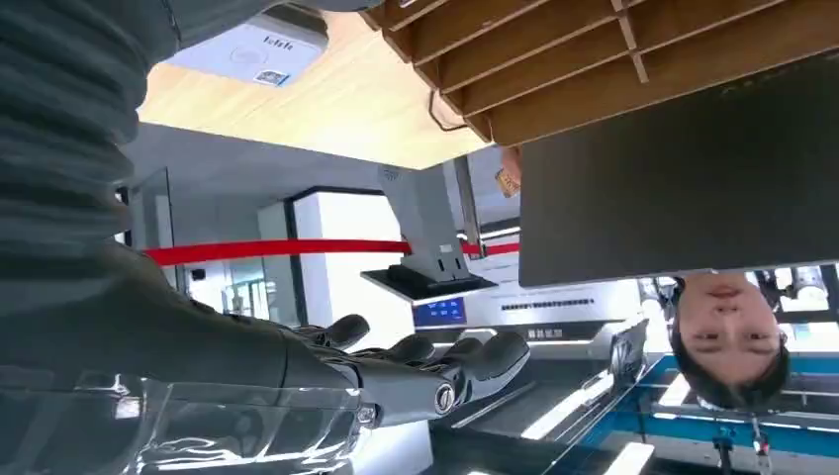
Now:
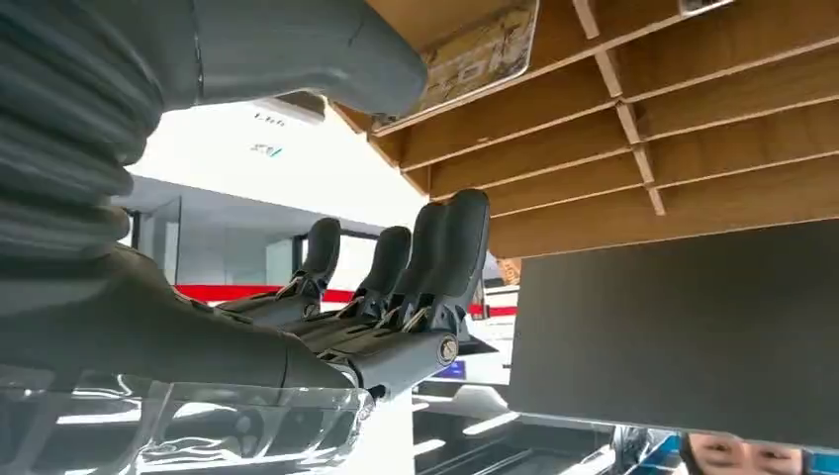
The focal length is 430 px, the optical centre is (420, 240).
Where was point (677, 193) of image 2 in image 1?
[658, 57]
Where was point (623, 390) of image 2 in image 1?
[620, 251]
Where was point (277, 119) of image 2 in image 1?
[284, 41]
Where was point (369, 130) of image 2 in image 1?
[384, 24]
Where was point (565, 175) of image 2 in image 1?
[560, 54]
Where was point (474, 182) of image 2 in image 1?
[480, 69]
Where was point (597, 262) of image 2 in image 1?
[590, 149]
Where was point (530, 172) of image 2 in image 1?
[530, 50]
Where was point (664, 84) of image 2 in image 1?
out of view
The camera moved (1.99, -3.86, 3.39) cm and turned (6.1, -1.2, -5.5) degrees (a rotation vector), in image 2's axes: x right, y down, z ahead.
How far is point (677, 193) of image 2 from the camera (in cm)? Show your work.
Match in image 1: (658, 57)
Lens distortion: small
With the camera's turn undone = (658, 57) rotated by (-6.1, 1.2, 5.5) degrees = (675, 130)
Shift in y = 130 - 193 = -63 px
Pixels from centre = 130 - 240 = -110 px
Depth = (focal length * move down - pixels from centre * move ahead) / shift = (430 * (-3.86) - (-110) * 3.39) / (-63) = (-1659.8 - (-372.9)) / (-63) = -1286.9 / (-63) = 20.4 cm
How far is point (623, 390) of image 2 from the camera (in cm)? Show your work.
Match in image 1: (620, 251)
Lens distortion: small
With the camera's turn undone = (620, 251) rotated by (-6.1, 1.2, 5.5) degrees = (629, 317)
Shift in y = 317 - 390 = -73 px
Pixels from centre = 317 - 240 = 77 px
Depth = (focal length * move down - pixels from centre * move ahead) / shift = (430 * (-3.86) - 77 * 3.39) / (-73) = (-1659.8 - 261.03) / (-73) = -1920.83 / (-73) = 26.3 cm
